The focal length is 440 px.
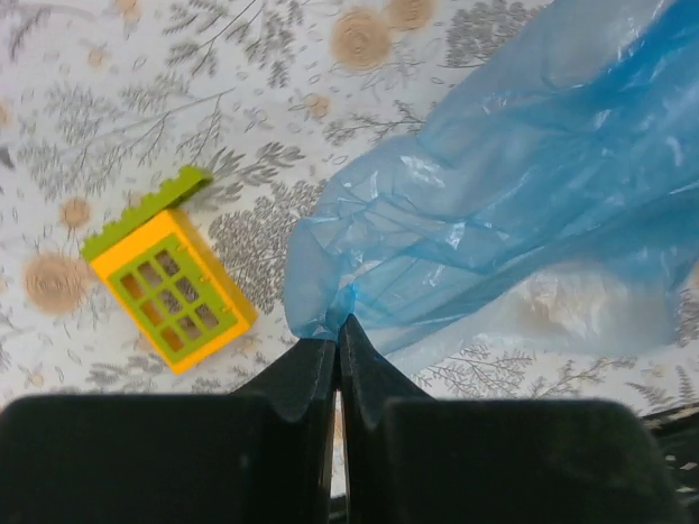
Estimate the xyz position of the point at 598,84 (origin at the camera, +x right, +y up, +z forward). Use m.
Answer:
(0.165, 0.118, 0.293)

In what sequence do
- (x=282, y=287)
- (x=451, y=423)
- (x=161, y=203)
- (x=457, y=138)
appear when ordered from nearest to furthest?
1. (x=451, y=423)
2. (x=161, y=203)
3. (x=457, y=138)
4. (x=282, y=287)

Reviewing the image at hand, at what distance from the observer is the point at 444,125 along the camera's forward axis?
1.009 feet

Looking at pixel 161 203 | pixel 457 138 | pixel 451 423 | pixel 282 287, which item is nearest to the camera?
pixel 451 423

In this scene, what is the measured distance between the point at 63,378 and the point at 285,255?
196 mm

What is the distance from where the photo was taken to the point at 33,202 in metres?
0.306

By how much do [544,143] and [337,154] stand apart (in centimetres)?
14.1

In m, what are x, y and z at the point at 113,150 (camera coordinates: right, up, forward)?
(-0.165, 0.078, 0.304)

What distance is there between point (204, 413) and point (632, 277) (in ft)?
1.238

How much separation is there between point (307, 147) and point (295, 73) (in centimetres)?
5.0

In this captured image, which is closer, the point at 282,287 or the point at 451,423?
the point at 451,423

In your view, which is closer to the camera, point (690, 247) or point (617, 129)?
point (617, 129)

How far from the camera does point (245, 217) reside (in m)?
0.316

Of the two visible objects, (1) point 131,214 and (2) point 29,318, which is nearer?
(1) point 131,214

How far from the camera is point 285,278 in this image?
1.032ft

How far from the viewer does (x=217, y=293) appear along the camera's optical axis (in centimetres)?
29.1

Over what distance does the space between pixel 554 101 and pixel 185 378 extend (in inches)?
13.04

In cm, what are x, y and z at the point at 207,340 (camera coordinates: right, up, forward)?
(-9.7, -5.3, 29.6)

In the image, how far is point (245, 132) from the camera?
30.7 cm

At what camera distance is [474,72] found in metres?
0.310

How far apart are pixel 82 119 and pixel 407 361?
0.953 feet

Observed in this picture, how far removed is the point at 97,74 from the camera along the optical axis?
11.62 inches

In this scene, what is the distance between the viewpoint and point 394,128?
0.313 metres
